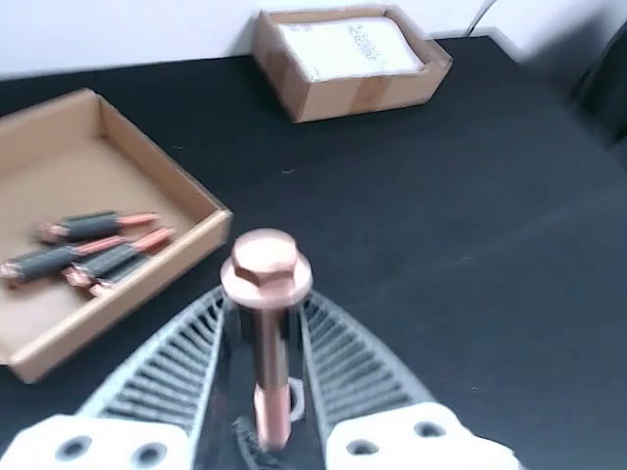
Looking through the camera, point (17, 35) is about forty-four centimetres away.
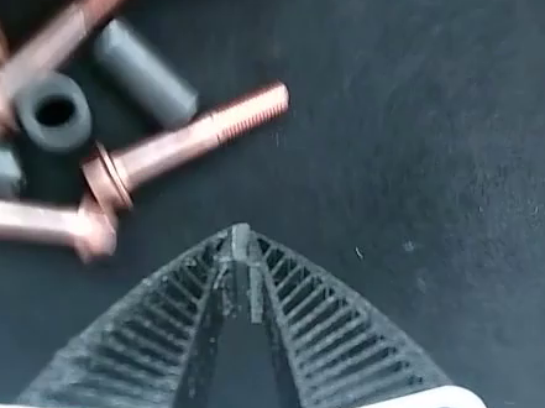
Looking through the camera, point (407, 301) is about twenty-two centimetres away.
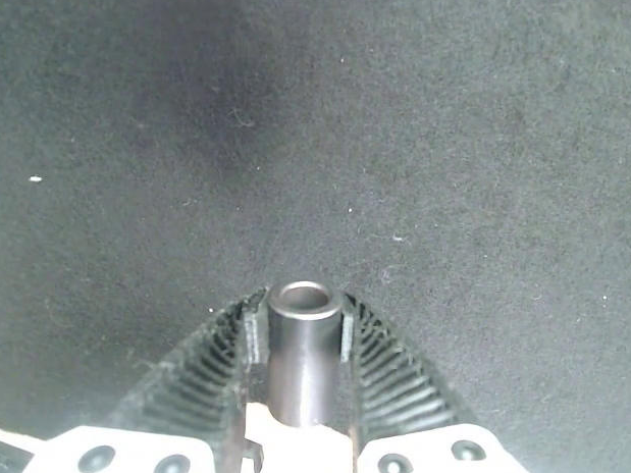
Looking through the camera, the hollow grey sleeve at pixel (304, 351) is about twelve centimetres away.
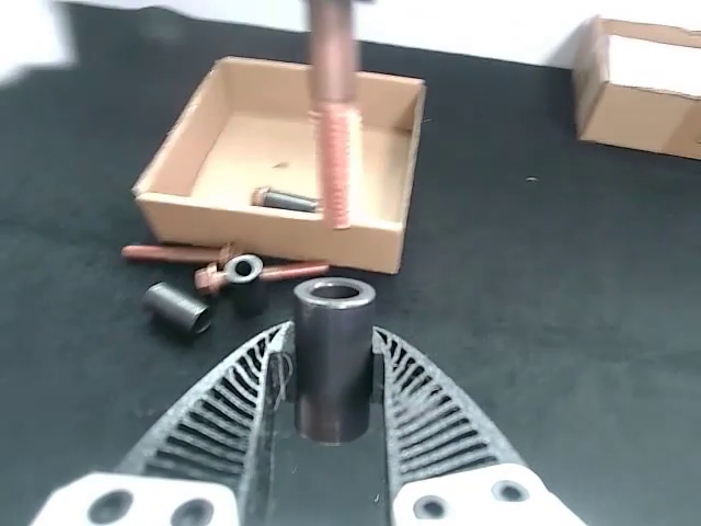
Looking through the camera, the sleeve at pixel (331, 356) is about twelve centimetres away.
